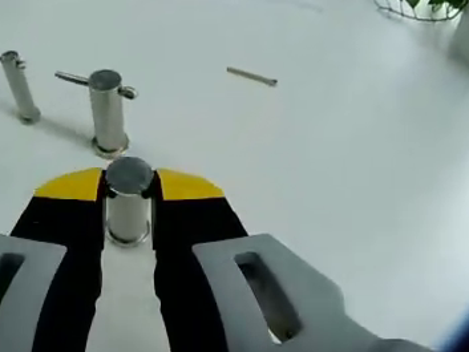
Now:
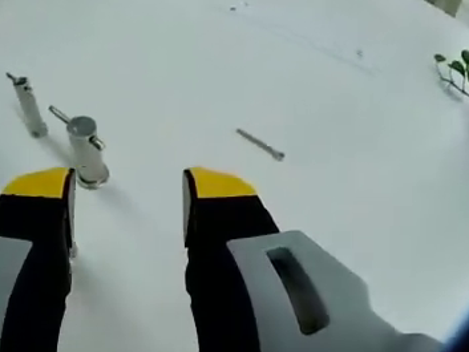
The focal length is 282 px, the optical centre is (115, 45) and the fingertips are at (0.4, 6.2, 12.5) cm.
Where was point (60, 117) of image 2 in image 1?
[72, 80]
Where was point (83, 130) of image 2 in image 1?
[108, 84]
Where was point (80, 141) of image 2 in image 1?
[105, 96]
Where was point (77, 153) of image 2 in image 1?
[98, 118]
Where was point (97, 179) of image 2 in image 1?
[118, 147]
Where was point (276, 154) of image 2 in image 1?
[269, 82]
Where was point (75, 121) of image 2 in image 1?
[96, 76]
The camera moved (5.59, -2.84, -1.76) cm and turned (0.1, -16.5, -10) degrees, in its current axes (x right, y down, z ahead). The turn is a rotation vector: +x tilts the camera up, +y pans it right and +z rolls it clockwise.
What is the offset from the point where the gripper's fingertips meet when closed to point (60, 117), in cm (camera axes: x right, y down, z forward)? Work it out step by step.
Match in image 1: (72, 80)
Lens distortion: small
With the camera's turn undone = (72, 80) rotated by (-0.1, 16.5, 10) degrees = (148, 79)
Shift in x = 148 - 60 = 88 px
Pixels from centre = 148 - 115 = 33 px
Depth = (focal length * move right - pixels from centre * move ahead) / shift = (282 * 5.59 - 33 * (-1.76)) / 88 = (1576.38 - (-58.08)) / 88 = 1634.46 / 88 = 18.6 cm
Right of the camera ≈ -3.7 cm
Down from the camera ≈ 5.0 cm
Offset = (right, down, depth) - fingertips = (-3.7, 5.0, 18.6) - (0.4, 6.2, 12.5) = (-4.1, -1.2, 6.1) cm
Would the fingertips close on that exact spot? no
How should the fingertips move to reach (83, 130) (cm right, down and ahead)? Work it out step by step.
Match in image 1: (108, 84)
Lens distortion: small
With the camera's turn undone = (108, 84) rotated by (-0.1, 16.5, 10) degrees = (183, 91)
Shift in x = 183 - 83 = 100 px
Pixels from centre = 183 - 115 = 68 px
Depth = (focal length * move right - pixels from centre * move ahead) / shift = (282 * 5.59 - 68 * (-1.76)) / 100 = (1576.38 - (-119.68)) / 100 = 1696.06 / 100 = 17.0 cm
Right of the camera ≈ -2.0 cm
Down from the camera ≈ 5.4 cm
Offset = (right, down, depth) - fingertips = (-2.0, 5.4, 17.0) - (0.4, 6.2, 12.5) = (-2.4, -0.8, 4.5) cm
Would the fingertips close on that exact spot? no
